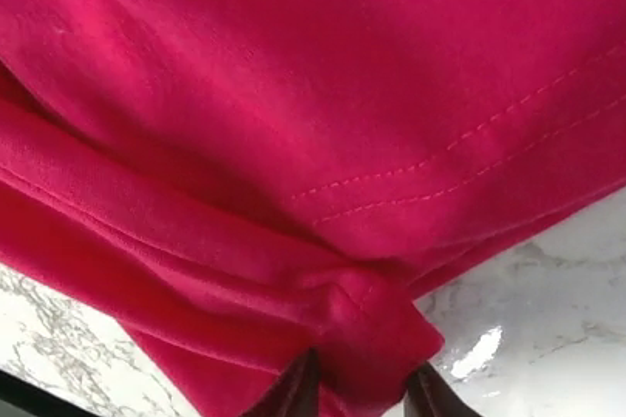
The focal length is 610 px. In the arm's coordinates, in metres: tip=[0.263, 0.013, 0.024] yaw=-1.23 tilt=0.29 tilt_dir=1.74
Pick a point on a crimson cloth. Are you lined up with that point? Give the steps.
Crimson cloth: pixel (249, 130)
Spot straight below the gripper: (360, 371)
Offset right in the picture ≈ -0.024 m
Offset up in the picture ≈ 0.059 m
Picture right, in the arm's axes = (cos(yaw), sin(yaw)) = (cos(-1.23), sin(-1.23)) = (0.334, -0.942)
Picture up, in the arm's axes = (-sin(yaw), cos(yaw)) = (0.942, 0.334)
Move = offset right × picture right + offset up × picture up = -0.024 × (0.334, -0.942) + 0.059 × (0.942, 0.334) = (0.048, 0.042) m
New position = tip + move = (0.263, 0.013) + (0.048, 0.042) = (0.311, 0.055) m
Distance to move = √(0.048² + 0.042²) = 0.064 m
Lined up (within 0.02 m)? 0.064 ≥ 0.02, so no
